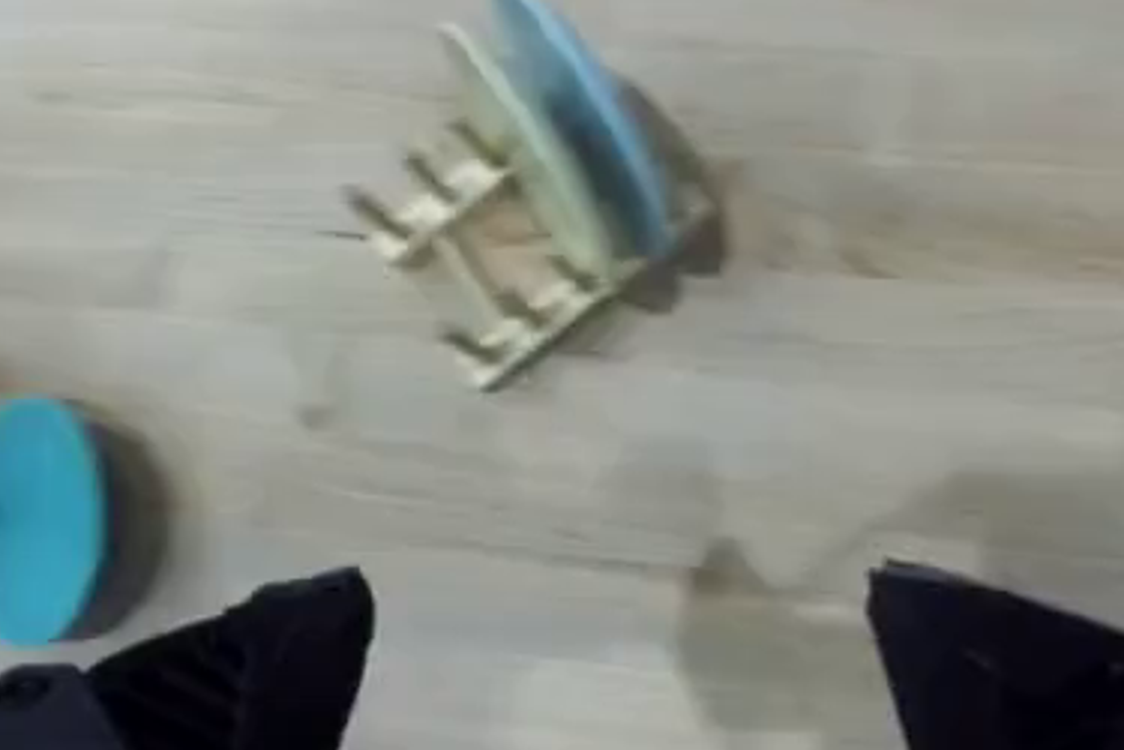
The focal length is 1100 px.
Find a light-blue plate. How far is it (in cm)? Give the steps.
Pixel: (31, 475)
Edge pixels: (34, 397), (34, 643)
Size in the image = 643 - 397 = 246 px
Physical size ≈ 11.3 cm
Distance from the camera = focal length · physical size / size in the image = 1100 · 11.3 / 246 = 50.5 cm
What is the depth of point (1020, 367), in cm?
44.0
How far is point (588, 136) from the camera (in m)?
0.372
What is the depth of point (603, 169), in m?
0.381
